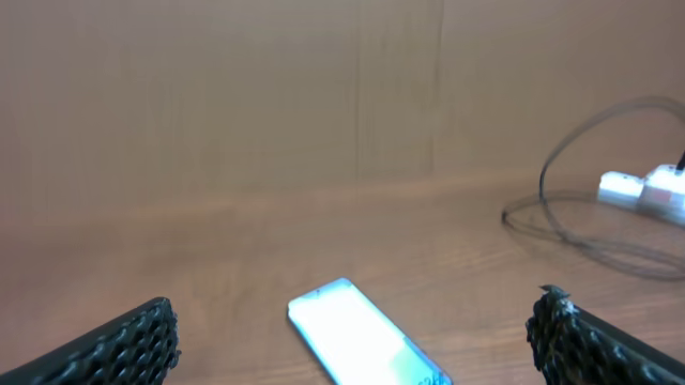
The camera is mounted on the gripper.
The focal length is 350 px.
What's the distance from the claw tips to the phone? I need it in millimetres. Leave out the unit.
Answer:
230
